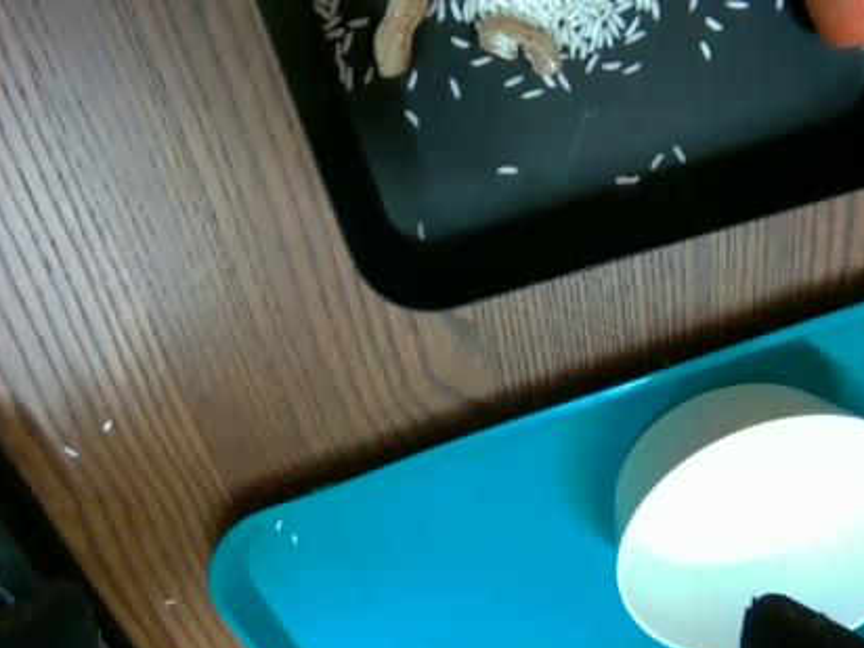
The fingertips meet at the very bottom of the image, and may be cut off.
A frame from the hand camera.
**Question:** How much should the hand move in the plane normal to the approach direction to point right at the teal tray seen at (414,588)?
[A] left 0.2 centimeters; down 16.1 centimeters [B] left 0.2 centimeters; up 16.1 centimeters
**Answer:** [A]

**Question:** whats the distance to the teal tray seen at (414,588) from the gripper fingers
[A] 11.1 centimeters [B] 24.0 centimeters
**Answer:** [B]

